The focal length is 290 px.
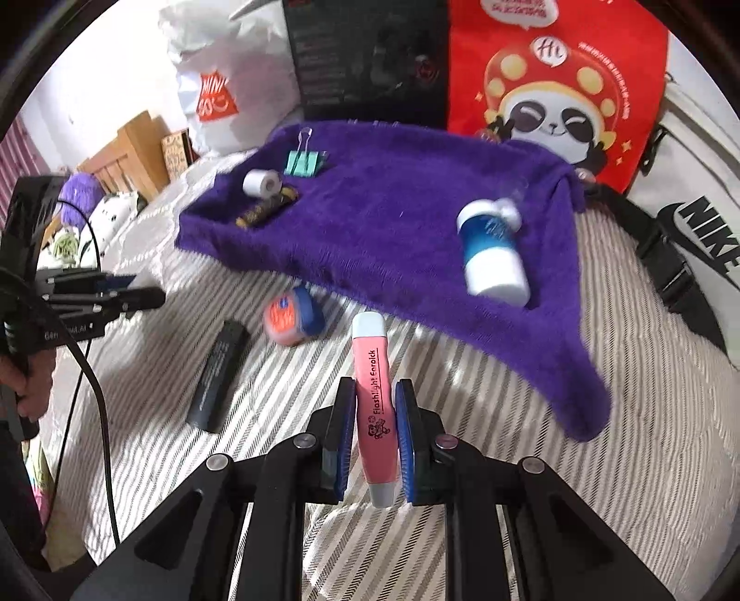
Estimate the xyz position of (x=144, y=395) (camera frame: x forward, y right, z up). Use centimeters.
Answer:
(16.2, -18.2, -6.4)

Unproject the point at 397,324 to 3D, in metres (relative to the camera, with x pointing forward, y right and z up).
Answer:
(0.178, 0.014, -0.007)

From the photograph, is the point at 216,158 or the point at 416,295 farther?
the point at 216,158

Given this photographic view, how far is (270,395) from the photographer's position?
6.29 inches

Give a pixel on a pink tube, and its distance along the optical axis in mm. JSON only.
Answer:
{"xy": [375, 407], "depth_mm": 113}

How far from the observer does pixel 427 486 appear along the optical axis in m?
0.07

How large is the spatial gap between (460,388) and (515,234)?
13.6 cm

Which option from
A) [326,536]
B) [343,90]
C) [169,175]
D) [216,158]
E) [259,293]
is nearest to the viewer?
[326,536]

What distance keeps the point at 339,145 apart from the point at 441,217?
174mm

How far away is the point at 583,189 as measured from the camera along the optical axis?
8.62 inches

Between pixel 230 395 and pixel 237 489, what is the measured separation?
0.11 meters

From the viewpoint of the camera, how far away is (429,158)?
268 millimetres

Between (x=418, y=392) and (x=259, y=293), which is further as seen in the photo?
(x=259, y=293)

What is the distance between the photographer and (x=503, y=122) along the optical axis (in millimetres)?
228

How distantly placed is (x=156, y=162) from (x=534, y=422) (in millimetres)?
1046

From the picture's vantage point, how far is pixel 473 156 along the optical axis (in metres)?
0.25

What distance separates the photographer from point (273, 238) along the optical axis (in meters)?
0.18

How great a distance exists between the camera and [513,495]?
2.37 inches
